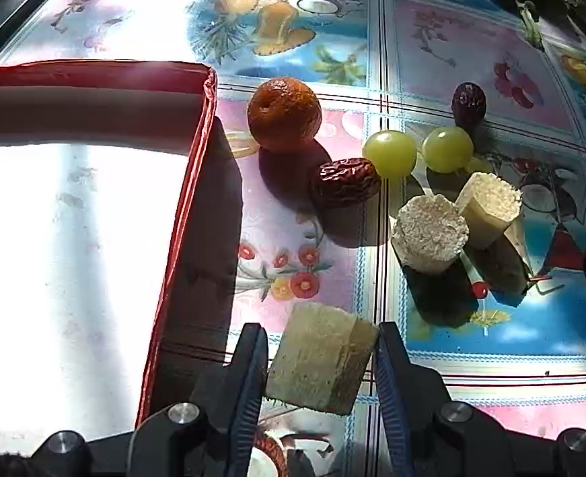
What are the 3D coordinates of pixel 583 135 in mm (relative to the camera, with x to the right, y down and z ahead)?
(202, -72, 232)

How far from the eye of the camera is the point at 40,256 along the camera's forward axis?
0.168 m

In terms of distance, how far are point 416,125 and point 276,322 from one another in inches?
5.30

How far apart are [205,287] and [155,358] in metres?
0.050

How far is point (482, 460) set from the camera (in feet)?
0.204

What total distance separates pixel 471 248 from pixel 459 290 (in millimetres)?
24

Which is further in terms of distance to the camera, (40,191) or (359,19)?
(359,19)

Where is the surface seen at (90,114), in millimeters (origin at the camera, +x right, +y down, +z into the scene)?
(-115, -69, 207)

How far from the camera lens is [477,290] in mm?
174

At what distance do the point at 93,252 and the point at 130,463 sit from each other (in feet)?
0.415

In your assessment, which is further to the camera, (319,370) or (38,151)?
(38,151)

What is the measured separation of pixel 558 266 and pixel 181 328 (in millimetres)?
184

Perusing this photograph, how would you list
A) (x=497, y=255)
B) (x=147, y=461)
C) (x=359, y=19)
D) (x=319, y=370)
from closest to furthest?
1. (x=147, y=461)
2. (x=319, y=370)
3. (x=497, y=255)
4. (x=359, y=19)

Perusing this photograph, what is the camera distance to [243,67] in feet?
0.782

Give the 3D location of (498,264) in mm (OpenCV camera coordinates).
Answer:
(98, 13, 181)

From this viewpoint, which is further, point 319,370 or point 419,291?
point 419,291

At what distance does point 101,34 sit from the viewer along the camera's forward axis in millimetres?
255

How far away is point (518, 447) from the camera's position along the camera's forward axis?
69 millimetres

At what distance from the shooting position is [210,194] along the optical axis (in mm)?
192

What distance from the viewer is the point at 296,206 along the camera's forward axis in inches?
7.54

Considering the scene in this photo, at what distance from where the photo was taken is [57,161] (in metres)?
0.194

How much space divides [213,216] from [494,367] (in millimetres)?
141

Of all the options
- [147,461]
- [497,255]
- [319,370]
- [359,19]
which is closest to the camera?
[147,461]
